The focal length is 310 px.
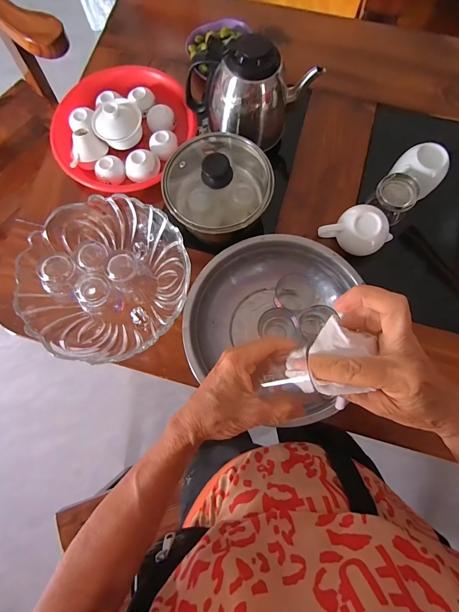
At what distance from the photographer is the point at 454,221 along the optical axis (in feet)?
1.747

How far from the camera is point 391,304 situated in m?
0.223

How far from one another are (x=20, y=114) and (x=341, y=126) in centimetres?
106.7

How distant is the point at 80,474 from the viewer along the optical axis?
1.061 m

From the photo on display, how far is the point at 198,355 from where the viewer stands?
1.415ft

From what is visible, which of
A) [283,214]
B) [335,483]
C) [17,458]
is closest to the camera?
[335,483]

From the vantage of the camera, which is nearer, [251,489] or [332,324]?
[332,324]

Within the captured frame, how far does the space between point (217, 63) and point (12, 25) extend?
0.640 meters

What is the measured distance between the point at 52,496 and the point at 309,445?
3.848ft

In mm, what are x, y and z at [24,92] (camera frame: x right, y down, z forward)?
(-698, -728, 1049)

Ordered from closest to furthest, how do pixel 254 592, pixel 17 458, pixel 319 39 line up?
pixel 254 592 < pixel 319 39 < pixel 17 458

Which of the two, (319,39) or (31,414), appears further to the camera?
(31,414)

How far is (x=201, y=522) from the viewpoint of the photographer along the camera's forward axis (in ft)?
1.235

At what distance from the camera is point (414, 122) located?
0.578 m

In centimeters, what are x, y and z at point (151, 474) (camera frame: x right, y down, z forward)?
(-6.7, 14.3, 26.3)

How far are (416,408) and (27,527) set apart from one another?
140.2 cm

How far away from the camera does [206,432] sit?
268mm

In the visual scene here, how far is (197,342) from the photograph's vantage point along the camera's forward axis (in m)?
0.435

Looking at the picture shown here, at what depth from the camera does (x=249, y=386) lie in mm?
277

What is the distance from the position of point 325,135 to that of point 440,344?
41.2cm

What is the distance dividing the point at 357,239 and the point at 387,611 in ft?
1.378

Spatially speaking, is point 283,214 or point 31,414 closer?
point 283,214

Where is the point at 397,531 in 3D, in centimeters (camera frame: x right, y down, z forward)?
(13.7, 18.4, 25.1)
